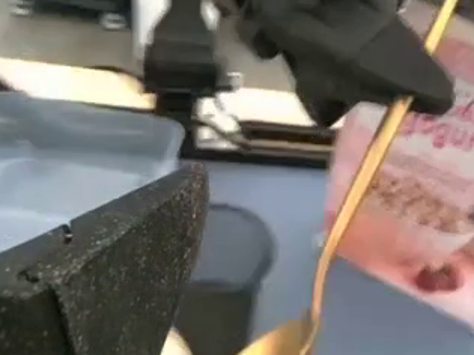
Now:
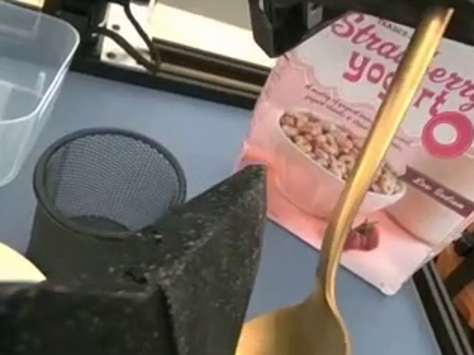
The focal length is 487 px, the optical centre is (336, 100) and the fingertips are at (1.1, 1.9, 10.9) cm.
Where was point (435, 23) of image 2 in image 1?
[400, 105]
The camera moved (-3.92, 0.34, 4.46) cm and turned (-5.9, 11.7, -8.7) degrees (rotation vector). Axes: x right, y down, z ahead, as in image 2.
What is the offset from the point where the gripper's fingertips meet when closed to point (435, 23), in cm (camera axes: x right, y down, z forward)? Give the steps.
Match in image 1: (400, 105)
Lens distortion: small
With the camera's turn undone = (400, 105) rotated by (5.9, -11.7, 8.7) degrees = (303, 57)
Shift in x = 303 - 435 = -132 px
Pixels from centre = 303 - 336 = -33 px
Depth = (focal length × move right - pixels from centre × move ahead) / shift = (487 × (-3.92) - (-33) × 4.46) / (-132) = (-1909.04 - (-147.18)) / (-132) = -1761.86 / (-132) = 13.3 cm
Right of the camera = (x - centre x) × depth / focal length = (435 - 336) × 13.3 / 487 = 2.7 cm
Down from the camera = (y - centre y) × depth / focal length = (23 - 100) × 13.3 / 487 = -2.1 cm
Offset = (right, down, depth) - fingertips = (2.7, -2.1, 13.3) - (1.1, 1.9, 10.9) = (1.6, -4.0, 2.4) cm
Would the fingertips close on that exact spot? no
